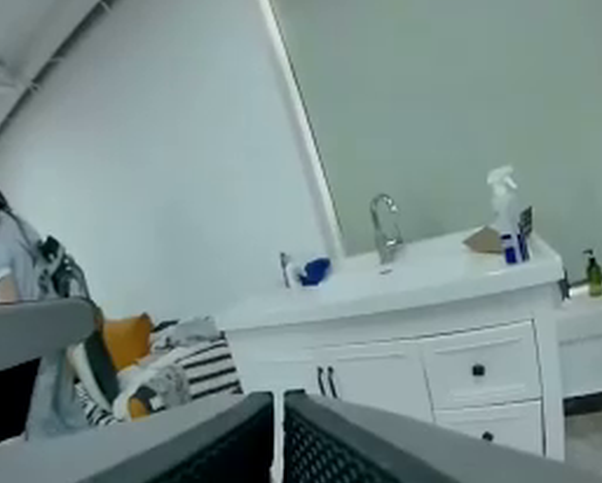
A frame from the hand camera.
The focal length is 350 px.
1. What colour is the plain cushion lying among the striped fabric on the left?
Orange
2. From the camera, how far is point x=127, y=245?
204.0 centimeters
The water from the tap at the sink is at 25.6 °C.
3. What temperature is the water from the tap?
The water from the tap is at 25.6 °C.
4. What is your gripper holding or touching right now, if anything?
Nothing
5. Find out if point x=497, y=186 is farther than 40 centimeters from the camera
yep
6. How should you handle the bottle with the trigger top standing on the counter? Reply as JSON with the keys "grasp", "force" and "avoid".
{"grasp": "around the body, below the trigger", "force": "gentle but firm", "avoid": "squeezing the trigger or tipping it over"}
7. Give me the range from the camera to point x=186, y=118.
167.7 centimeters
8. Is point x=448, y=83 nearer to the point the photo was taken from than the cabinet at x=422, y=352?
nope
